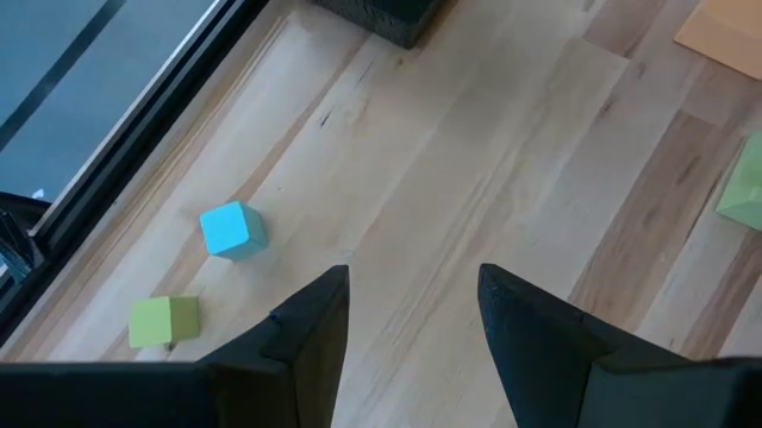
Operator: If you push the small yellow-green cuboid block at (164, 322) sideways from its right side, as seen from the camera, does it move toward the gripper or away from the gripper?
Robot: away from the gripper
Operator: A point further along the ray from the orange block at (720, 31) past the teal cuboid block at (231, 224) lies on which side of the teal cuboid block at (231, 224), right or left?
Robot: left
Operator: If a person has spotted the small yellow-green cuboid block at (164, 322), is looking leftward in the picture the right advice for finding the orange block at (720, 31)?
Robot: no
Operator: To close the sideways distance to the teal cuboid block at (231, 224), should the arm shift left or right as seen by the wrist camera?
Robot: left
